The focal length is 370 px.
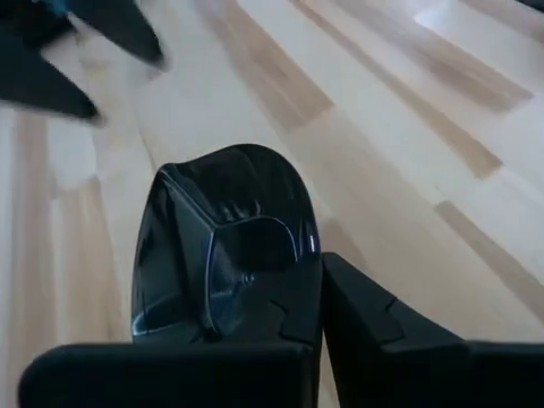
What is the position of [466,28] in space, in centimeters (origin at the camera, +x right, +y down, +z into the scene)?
(13.4, -12.1, 24.6)

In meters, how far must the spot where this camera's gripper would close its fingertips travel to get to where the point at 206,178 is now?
0.055

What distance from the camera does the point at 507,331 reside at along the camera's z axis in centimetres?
14.8

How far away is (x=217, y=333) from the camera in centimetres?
10.9

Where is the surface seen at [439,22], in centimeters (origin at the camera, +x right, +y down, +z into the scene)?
(12.1, -13.1, 25.9)

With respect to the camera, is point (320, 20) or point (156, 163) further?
point (320, 20)

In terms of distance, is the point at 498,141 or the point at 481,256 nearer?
the point at 481,256

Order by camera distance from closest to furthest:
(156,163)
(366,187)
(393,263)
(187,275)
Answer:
(187,275), (393,263), (366,187), (156,163)

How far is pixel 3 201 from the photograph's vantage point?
0.321 meters

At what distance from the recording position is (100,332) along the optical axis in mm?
217

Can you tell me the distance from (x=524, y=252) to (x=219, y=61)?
0.274 metres

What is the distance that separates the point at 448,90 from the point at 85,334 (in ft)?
0.870

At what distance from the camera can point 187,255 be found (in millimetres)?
124

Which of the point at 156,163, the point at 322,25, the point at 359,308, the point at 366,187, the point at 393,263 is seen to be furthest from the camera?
the point at 322,25

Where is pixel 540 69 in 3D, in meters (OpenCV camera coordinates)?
(0.158, -0.079, 0.208)

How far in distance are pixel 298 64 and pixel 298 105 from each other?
47 mm

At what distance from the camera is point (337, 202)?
0.208 metres

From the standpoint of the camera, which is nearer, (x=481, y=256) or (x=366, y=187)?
(x=481, y=256)

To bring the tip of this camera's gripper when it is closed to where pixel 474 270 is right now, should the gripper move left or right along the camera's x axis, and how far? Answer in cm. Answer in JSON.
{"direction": "right", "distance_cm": 7.9}

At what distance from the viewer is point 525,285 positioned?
0.505ft

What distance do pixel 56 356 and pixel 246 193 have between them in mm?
97

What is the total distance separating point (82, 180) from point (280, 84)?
0.175 m

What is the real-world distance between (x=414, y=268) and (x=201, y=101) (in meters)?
0.214

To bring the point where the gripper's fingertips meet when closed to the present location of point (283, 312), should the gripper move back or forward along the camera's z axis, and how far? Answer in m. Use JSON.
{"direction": "back", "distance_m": 0.040}

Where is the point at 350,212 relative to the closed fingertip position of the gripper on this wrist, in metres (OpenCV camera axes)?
(0.029, -0.015, 0.093)

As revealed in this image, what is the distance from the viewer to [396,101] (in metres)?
0.233

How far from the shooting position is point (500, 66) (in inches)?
8.65
